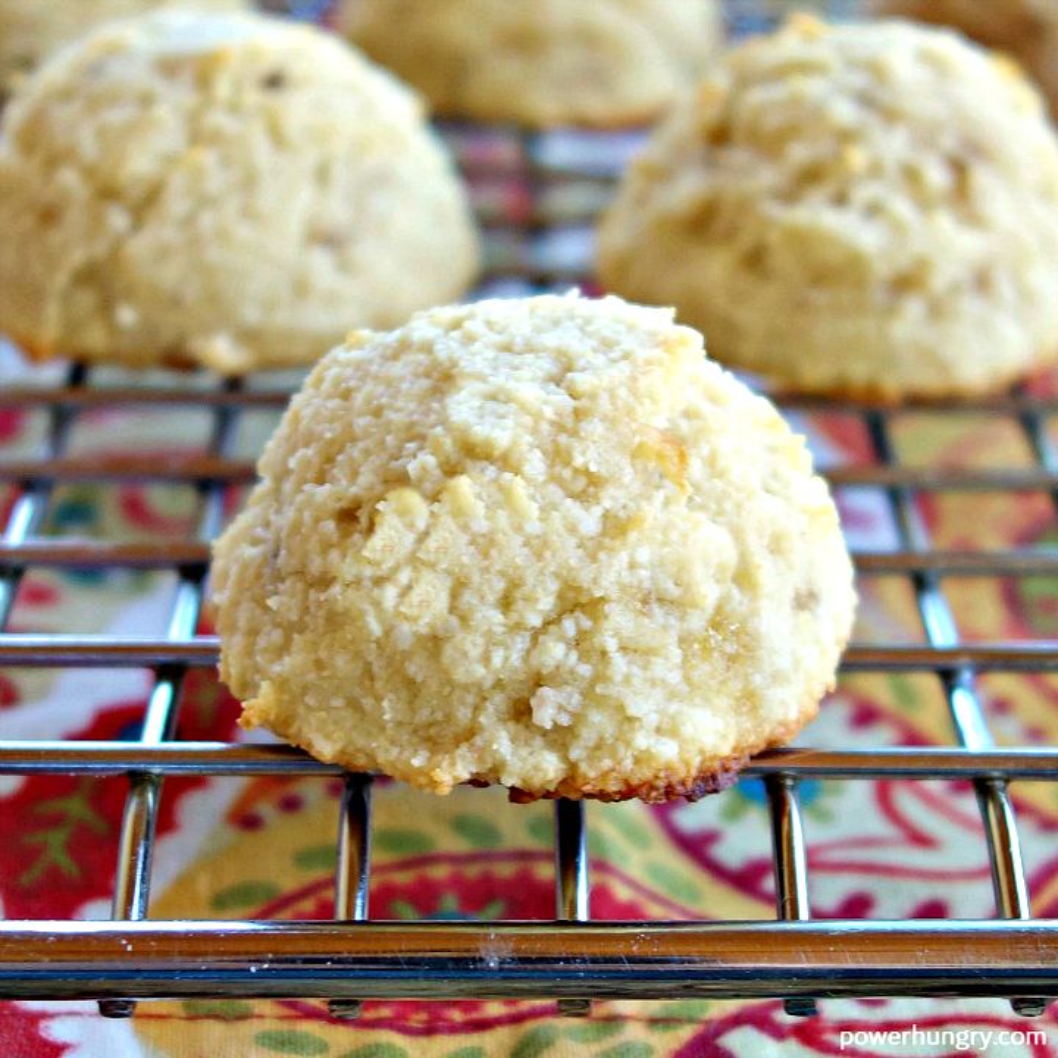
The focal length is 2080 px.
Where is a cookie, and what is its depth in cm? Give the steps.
Location: (535, 560)
Opposite edges: (218, 547), (848, 569)
Span in the image = √((848 - 218)² + (569 - 547)²) = 630 px
Real span ≈ 5.0 cm
Depth = focal length × real span / span in the image = 2080 × 5.0 / 630 = 16.5 cm
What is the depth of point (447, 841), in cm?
18.9
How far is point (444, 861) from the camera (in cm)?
18.7
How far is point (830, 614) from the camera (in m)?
0.173
